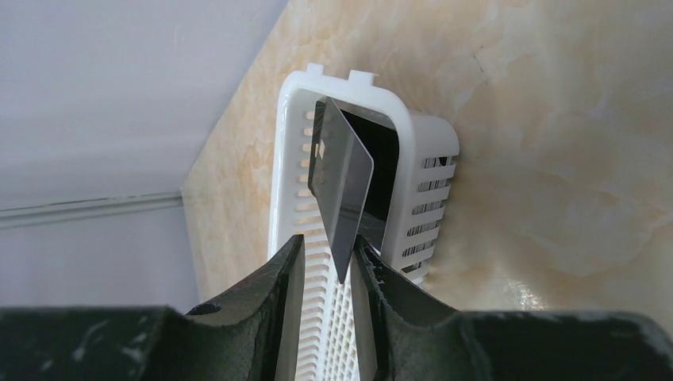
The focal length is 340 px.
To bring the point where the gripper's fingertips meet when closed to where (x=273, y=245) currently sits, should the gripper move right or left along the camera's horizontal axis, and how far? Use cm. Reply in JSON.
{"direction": "left", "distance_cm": 3.7}

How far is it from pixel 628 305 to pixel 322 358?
0.696 ft

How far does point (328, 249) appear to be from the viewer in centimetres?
23.8

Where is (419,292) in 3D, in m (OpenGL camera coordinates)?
(0.020, -0.025, -0.085)

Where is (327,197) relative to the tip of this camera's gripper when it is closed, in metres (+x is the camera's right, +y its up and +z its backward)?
(0.000, 0.019, -0.006)

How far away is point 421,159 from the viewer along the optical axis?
0.120m

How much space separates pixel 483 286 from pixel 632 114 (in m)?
0.080

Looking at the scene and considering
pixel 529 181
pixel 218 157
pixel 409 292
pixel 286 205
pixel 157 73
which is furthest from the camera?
pixel 218 157

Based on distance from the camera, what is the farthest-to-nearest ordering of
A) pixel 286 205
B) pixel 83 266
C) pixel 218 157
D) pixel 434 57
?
pixel 83 266, pixel 218 157, pixel 286 205, pixel 434 57

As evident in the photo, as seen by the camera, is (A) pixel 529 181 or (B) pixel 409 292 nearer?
(B) pixel 409 292

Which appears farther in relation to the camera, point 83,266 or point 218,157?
point 83,266

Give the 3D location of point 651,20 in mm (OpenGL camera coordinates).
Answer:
(83, 46, -90)

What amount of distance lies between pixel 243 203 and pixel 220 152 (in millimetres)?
100

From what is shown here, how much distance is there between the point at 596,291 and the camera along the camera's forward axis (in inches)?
4.22

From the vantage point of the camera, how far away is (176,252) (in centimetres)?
75.3

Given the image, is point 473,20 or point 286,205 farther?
point 286,205

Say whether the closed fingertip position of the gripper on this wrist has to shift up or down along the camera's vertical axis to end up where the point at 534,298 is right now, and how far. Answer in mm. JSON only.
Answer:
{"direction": "down", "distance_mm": 18}

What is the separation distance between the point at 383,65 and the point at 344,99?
0.164 ft

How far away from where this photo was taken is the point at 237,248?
0.435 meters

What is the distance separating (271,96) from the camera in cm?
29.5

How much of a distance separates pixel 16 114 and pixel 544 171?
17.47 inches

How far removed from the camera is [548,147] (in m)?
0.115

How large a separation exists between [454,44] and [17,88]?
1.177 feet

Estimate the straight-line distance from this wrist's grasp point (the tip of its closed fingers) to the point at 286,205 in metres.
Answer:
0.068

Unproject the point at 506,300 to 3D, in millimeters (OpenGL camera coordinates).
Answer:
(67, -42, -134)

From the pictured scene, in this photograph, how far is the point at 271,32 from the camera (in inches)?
11.11

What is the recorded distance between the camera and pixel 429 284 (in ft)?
0.547
